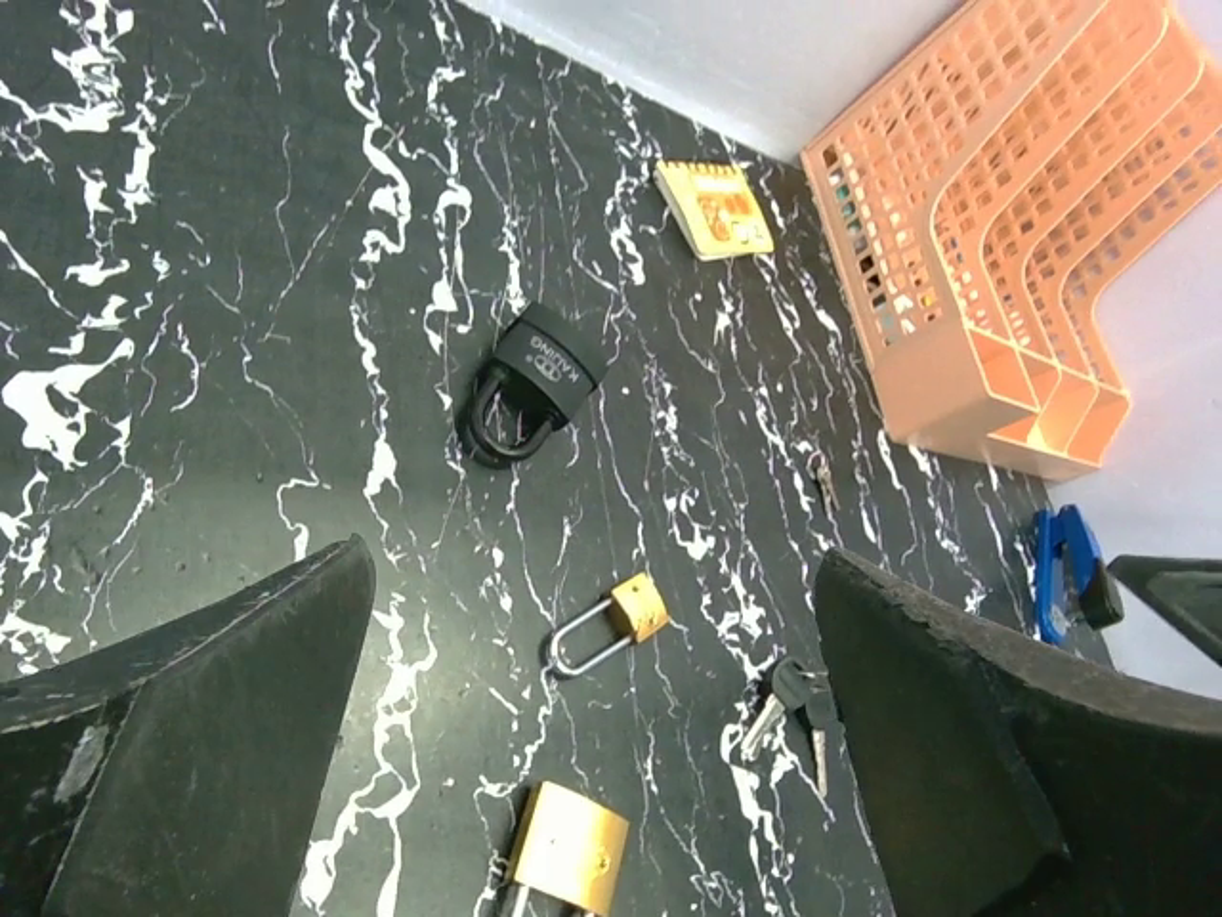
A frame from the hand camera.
Input: Which way could the black padlock at [545, 367] slide in the image and risk hitting the key at [791, 686], left or right?
Output: right
Input: Counting objects from the left edge of the photo, would the key at [791, 686] be counted before the black padlock at [545, 367]?
Output: no
Input: If you spun the picture half a turn, which of the large brass padlock at [569, 841] or the small brass padlock at [634, 606] would sit higher in the frame?
Output: the large brass padlock
